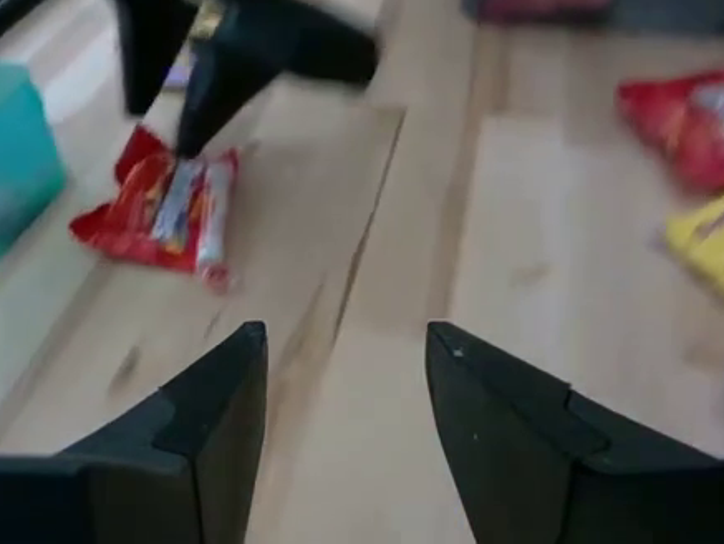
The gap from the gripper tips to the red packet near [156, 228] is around 186 mm.
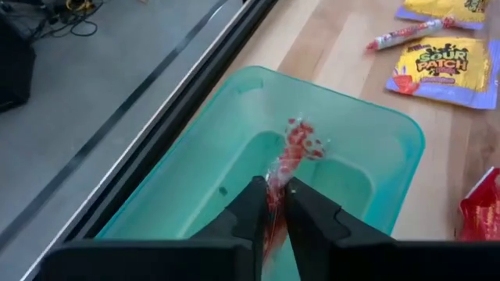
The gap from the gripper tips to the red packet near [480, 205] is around 140 mm.
